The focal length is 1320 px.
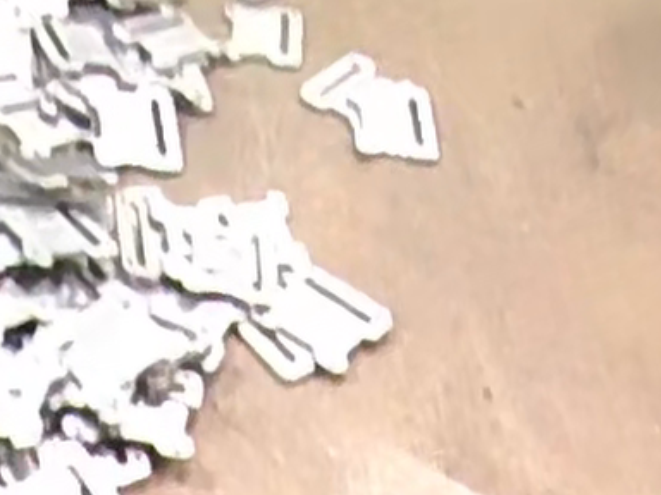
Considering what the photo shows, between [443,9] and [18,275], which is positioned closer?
[18,275]

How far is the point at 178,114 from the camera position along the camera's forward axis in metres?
0.673

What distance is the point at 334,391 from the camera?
56.4 centimetres

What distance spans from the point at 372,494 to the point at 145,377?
10.3 centimetres

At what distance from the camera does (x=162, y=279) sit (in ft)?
1.902

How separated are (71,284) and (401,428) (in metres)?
0.154

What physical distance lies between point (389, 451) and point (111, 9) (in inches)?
12.27

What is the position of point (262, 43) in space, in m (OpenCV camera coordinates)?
(-0.037, -0.112, 0.730)

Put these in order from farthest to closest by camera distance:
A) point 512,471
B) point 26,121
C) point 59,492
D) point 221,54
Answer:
point 221,54 > point 26,121 > point 512,471 > point 59,492

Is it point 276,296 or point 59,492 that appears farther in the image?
point 276,296

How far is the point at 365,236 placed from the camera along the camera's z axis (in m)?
0.632

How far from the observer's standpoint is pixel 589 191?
2.213 ft

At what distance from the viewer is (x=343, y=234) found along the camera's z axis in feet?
2.069

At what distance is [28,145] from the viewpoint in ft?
2.083

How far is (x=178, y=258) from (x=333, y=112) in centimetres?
14.6

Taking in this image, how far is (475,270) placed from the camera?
0.621 metres

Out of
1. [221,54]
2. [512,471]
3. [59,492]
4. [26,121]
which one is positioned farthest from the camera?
[221,54]

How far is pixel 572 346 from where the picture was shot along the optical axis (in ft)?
1.943

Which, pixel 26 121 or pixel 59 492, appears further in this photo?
pixel 26 121

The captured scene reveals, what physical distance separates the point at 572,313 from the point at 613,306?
0.068 ft

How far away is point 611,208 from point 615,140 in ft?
0.178

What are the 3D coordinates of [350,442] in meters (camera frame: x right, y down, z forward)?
(0.008, 0.081, 0.549)

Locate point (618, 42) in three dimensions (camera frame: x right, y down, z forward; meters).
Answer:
(0.165, -0.118, 0.765)
